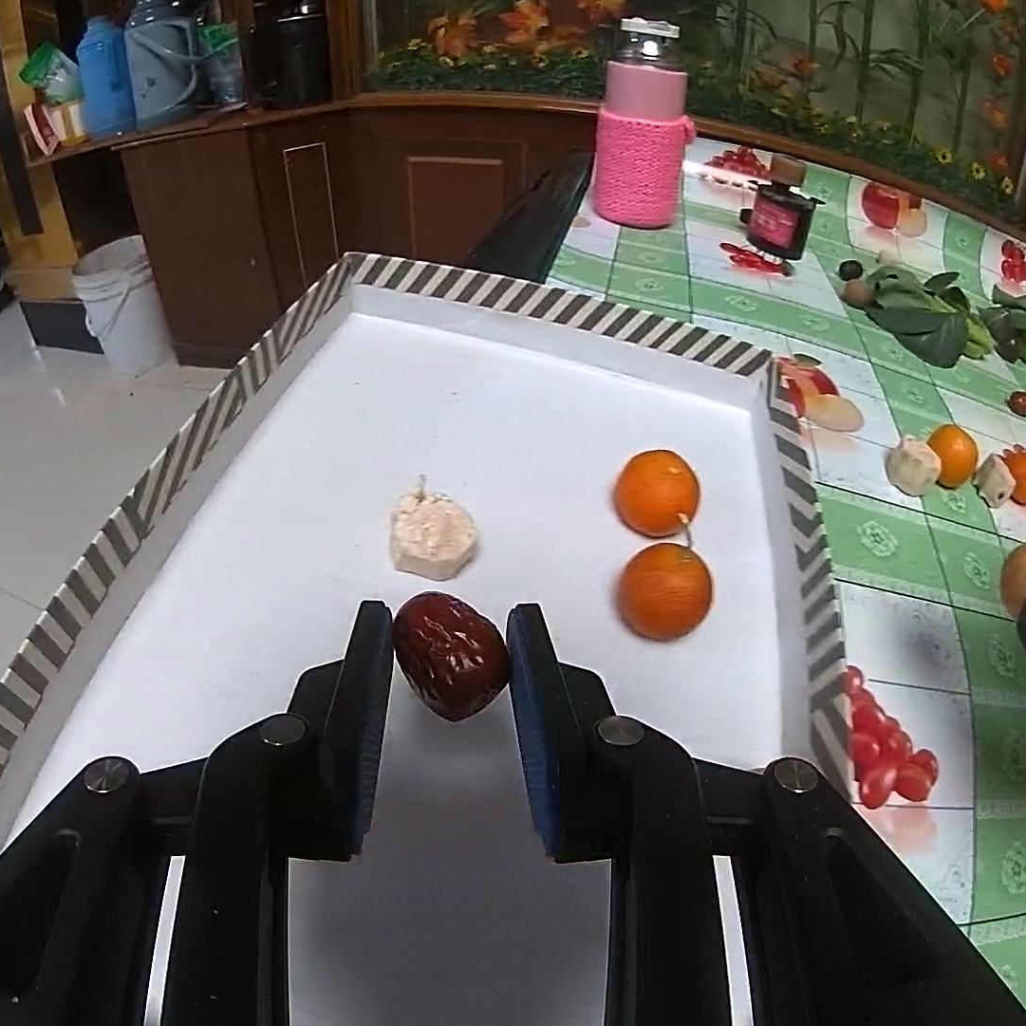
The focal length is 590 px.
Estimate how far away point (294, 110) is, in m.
1.118
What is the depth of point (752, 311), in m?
0.355
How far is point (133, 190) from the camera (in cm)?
124.5
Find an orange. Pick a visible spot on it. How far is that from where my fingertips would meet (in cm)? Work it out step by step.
Where the fingertips would meet: pixel (445, 636), depth ≈ 13.1 cm
Orange: pixel (656, 494), depth ≈ 20.0 cm
Ahead = object depth - fingertip depth = 20.0 - 13.1 = 6.9 cm
Right of the fingertips ≈ 7.5 cm
Down from the fingertips ≈ -3.1 cm
Total distance = sqrt(ahead^2 + right^2 + down^2) = sqrt(6.9^2 + 7.5^2 + (-3.1)^2) = 10.7 cm
